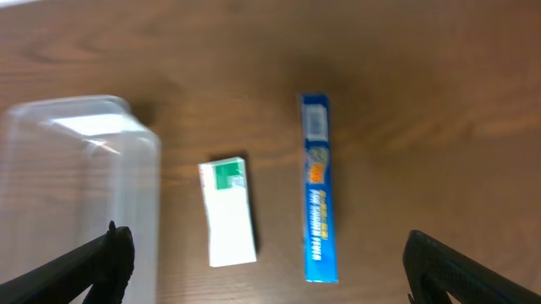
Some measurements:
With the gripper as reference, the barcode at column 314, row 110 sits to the right.
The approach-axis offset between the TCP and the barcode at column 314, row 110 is 7.2 inches.
